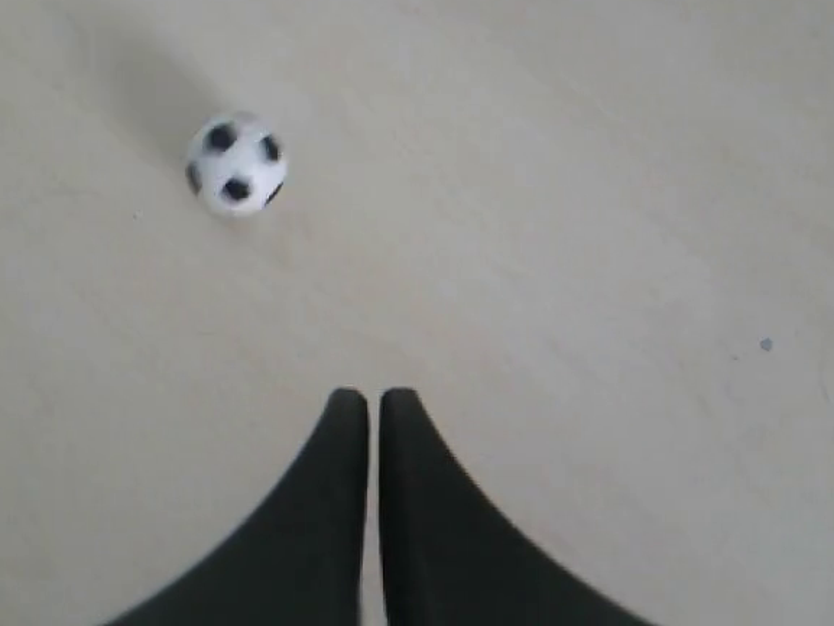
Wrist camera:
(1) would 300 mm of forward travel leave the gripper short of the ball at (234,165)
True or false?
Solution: False
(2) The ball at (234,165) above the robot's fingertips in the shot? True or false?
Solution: True
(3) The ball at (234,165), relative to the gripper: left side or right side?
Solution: Left
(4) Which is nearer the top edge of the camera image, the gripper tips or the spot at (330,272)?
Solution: The spot at (330,272)
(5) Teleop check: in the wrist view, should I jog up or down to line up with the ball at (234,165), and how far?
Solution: Up: 10 mm
